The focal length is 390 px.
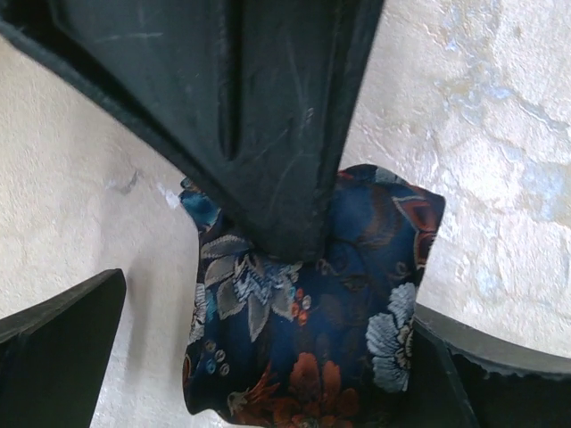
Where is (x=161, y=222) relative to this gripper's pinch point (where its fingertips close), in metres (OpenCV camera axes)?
(-0.032, -0.021, 0.010)

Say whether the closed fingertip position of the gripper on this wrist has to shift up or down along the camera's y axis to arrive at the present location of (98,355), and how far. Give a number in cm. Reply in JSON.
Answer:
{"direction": "down", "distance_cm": 2.0}

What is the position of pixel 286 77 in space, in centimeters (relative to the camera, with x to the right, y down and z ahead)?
(0.0, -2.5, 7.0)

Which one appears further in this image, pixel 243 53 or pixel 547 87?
pixel 547 87

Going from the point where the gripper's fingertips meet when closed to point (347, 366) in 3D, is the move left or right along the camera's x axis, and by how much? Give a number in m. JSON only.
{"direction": "right", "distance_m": 0.034}

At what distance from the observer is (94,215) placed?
0.156 metres

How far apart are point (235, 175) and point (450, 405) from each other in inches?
2.44

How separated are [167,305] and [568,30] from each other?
202 mm

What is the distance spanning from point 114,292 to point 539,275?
0.166m

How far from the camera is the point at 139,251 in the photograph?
0.156 m

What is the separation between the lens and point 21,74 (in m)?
0.158

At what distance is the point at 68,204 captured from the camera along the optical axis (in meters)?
0.155

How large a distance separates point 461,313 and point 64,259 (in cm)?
16.5

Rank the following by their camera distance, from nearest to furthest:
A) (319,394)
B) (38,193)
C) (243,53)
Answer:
(243,53)
(319,394)
(38,193)

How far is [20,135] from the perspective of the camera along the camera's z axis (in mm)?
156

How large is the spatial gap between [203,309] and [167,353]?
68 millimetres

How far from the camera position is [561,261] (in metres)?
0.163

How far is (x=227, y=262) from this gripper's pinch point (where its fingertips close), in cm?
4.7

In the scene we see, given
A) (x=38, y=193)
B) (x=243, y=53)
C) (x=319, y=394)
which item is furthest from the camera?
(x=38, y=193)

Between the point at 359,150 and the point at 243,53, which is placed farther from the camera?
the point at 359,150

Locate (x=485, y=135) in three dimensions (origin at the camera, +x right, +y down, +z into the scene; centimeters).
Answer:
(8.2, -3.2, 16.5)

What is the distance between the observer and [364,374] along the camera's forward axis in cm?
9.4

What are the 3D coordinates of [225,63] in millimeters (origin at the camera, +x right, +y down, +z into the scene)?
(-11, -27, 68)

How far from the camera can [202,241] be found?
10.7cm

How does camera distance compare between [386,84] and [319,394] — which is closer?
[319,394]

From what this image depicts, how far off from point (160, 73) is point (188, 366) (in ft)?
0.238

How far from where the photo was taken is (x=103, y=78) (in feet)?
0.226
